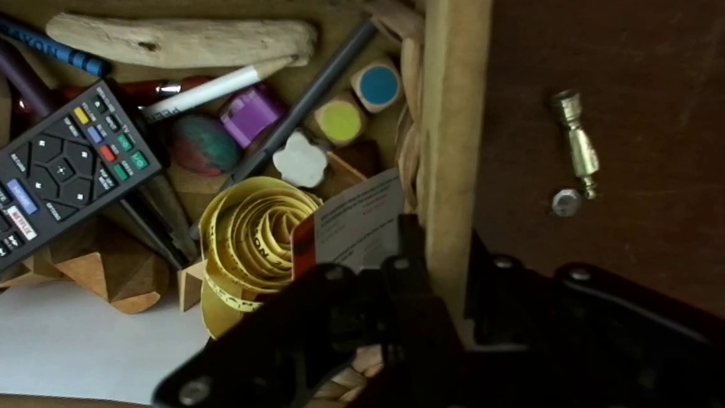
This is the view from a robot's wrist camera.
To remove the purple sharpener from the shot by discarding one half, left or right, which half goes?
Left.
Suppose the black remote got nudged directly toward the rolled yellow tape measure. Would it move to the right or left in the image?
Right.
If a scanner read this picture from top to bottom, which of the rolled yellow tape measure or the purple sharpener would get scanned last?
The rolled yellow tape measure.
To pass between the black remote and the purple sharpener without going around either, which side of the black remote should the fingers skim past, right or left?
Right.
